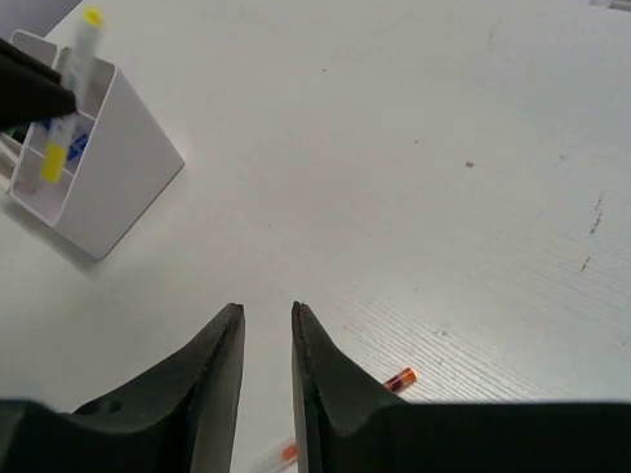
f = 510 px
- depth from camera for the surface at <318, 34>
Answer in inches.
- Approximately 24 in
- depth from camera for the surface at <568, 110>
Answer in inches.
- Approximately 18 in
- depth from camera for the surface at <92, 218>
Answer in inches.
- Approximately 19 in
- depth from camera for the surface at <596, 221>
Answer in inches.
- Approximately 16 in
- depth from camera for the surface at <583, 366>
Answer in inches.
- Approximately 14 in
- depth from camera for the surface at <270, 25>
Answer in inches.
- Approximately 25 in
